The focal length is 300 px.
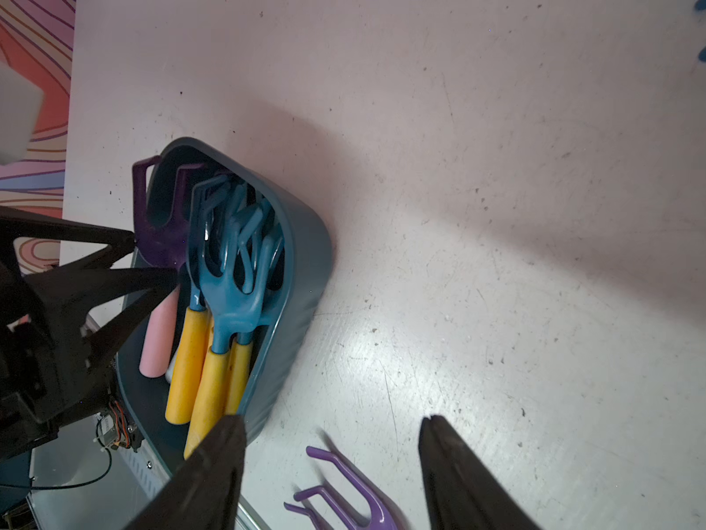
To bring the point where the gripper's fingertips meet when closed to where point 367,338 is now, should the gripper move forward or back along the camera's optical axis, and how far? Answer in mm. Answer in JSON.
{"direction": "forward", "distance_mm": 124}

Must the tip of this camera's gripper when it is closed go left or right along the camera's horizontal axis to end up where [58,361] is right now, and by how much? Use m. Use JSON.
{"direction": "left", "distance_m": 0.145}

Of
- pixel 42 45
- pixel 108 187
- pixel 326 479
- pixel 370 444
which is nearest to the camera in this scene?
pixel 370 444

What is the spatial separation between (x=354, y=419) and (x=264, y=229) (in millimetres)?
151

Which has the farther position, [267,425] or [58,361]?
[267,425]

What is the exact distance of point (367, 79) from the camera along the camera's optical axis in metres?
0.207

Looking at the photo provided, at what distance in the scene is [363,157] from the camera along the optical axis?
0.211m

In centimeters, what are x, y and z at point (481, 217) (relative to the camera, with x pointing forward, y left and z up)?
(17.9, -7.5, 2.6)

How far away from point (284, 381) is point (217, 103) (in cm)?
25.3

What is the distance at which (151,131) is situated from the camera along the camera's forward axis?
339 millimetres

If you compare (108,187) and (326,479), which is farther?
(108,187)

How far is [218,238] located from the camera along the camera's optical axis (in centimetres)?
23.2

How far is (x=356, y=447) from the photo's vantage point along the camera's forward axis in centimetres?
22.8

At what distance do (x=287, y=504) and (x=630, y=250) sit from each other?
303 millimetres

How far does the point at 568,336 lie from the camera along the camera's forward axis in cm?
16.3

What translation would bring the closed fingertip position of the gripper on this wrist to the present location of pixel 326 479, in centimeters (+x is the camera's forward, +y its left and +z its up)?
(14.8, 1.9, -11.4)

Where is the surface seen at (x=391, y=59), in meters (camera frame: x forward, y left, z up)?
(0.198, -0.025, 0.128)

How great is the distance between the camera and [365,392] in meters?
0.222

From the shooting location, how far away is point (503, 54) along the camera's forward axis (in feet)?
0.556

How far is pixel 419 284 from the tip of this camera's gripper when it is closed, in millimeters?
120

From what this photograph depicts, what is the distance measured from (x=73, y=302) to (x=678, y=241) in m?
0.289

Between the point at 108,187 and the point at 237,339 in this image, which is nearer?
the point at 237,339

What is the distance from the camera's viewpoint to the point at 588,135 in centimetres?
15.4

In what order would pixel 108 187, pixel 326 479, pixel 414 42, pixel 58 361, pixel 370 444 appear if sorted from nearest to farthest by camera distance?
pixel 58 361 < pixel 414 42 < pixel 370 444 < pixel 326 479 < pixel 108 187

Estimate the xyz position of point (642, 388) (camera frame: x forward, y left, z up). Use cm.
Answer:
(15.1, -14.0, -5.6)

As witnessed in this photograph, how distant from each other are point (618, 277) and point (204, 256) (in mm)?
263
